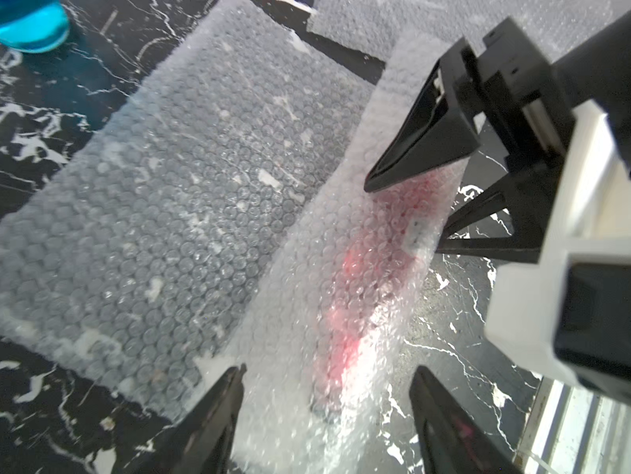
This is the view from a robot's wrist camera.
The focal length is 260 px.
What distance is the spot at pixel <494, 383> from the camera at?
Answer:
0.216 m
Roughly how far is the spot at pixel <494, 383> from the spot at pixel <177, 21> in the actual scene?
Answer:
0.410 m
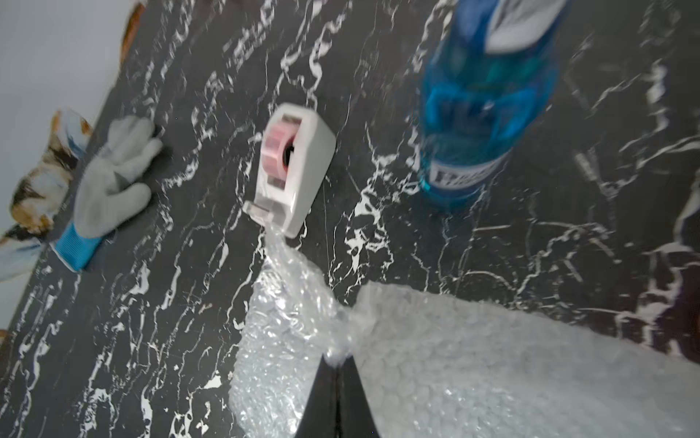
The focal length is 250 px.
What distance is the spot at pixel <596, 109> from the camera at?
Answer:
0.209 m
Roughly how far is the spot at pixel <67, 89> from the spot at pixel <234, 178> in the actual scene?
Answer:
0.366 m
